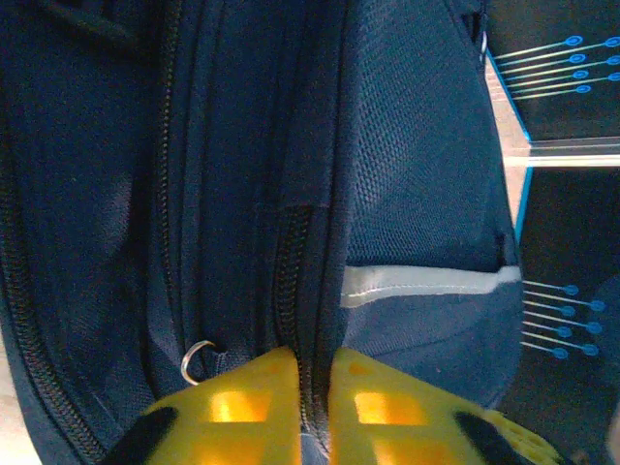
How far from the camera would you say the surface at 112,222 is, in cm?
Close to 11.1 cm.
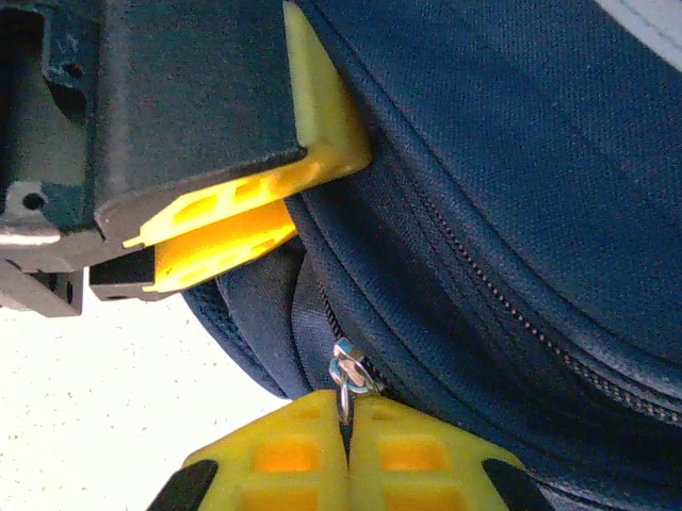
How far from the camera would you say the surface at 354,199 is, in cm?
Close to 9.7 cm.
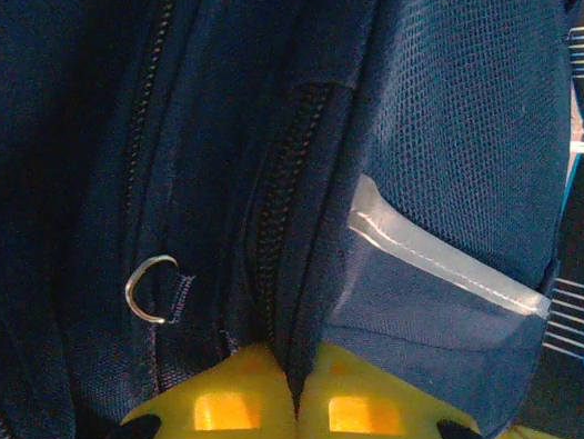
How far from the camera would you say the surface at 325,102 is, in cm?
Close to 7.7 cm.
